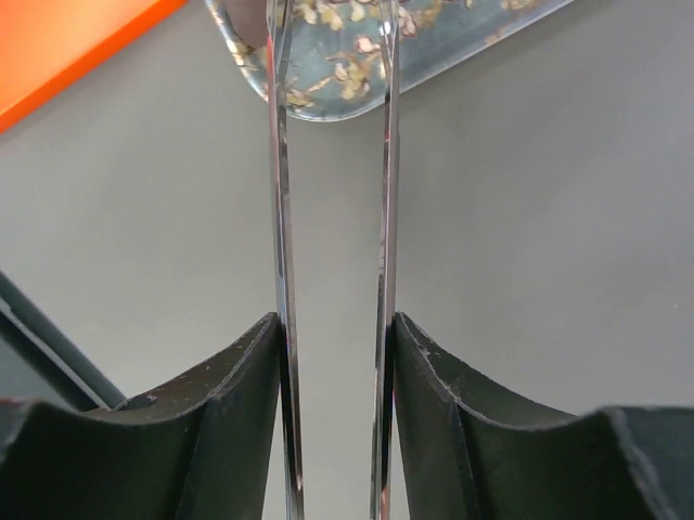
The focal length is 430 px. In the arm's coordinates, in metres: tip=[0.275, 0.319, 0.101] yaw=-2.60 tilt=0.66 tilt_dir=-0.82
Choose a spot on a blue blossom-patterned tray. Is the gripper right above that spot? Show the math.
Blue blossom-patterned tray: at (336, 75)
Where the gripper would land: (362, 265)
Error right in the picture ≈ -0.014 m
Error up in the picture ≈ 0.095 m
Picture right, in the arm's axes = (cos(yaw), sin(yaw)) = (cos(-2.60), sin(-2.60)) = (-0.857, -0.516)
Picture up, in the arm's axes = (-sin(yaw), cos(yaw)) = (0.516, -0.857)
Move = error right · picture right + error up · picture up = -0.014 · (-0.857, -0.516) + 0.095 · (0.516, -0.857) = (0.061, -0.074) m
New position = tip + move = (0.275, 0.319) + (0.061, -0.074) = (0.336, 0.245) m
Length of the move = √(0.061² + (-0.074)²) = 0.096 m
Lined up (within 0.02 m)? 0.096 ≥ 0.02, so no
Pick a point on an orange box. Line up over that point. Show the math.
Orange box: at (54, 40)
Where the gripper would land: (362, 265)
Error right in the picture ≈ -0.170 m
Error up in the picture ≈ 0.117 m
Picture right, in the arm's axes = (cos(yaw), sin(yaw)) = (cos(-2.60), sin(-2.60)) = (-0.857, -0.516)
Picture up, in the arm's axes = (-sin(yaw), cos(yaw)) = (0.516, -0.857)
Move = error right · picture right + error up · picture up = -0.170 · (-0.857, -0.516) + 0.117 · (0.516, -0.857) = (0.206, -0.013) m
New position = tip + move = (0.275, 0.319) + (0.206, -0.013) = (0.481, 0.306) m
Length of the move = √(0.206² + (-0.013)²) = 0.206 m
Already lined up (within 0.02 m)? 0.206 ≥ 0.02, so no
